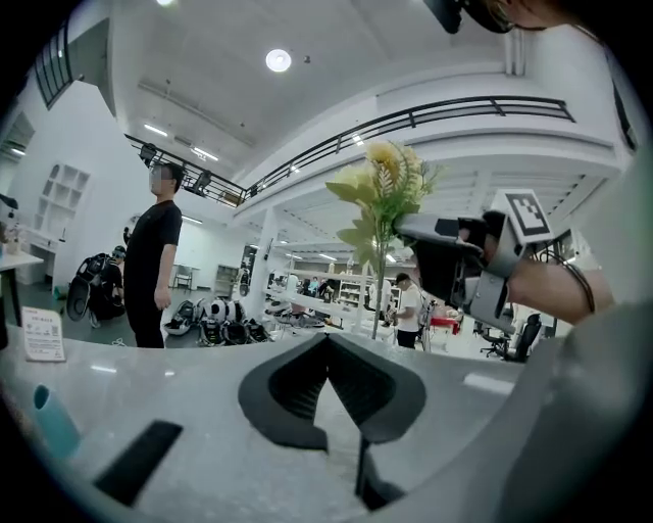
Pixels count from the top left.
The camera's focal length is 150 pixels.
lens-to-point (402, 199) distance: 0.2 meters.
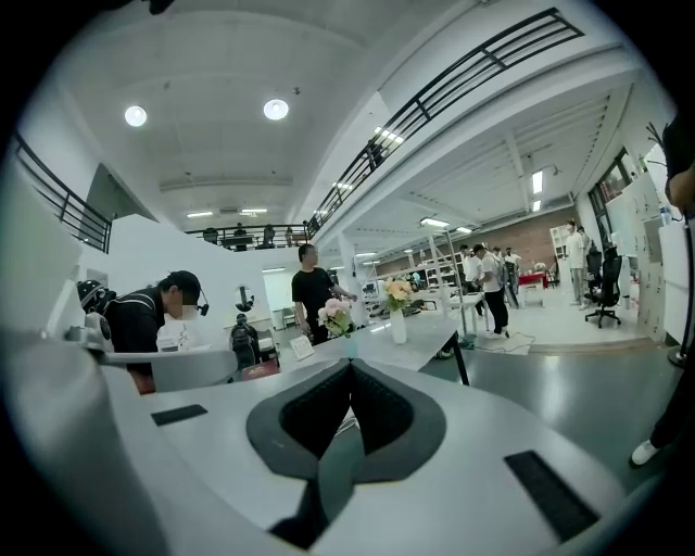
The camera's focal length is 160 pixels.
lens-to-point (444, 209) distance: 3.7 meters.
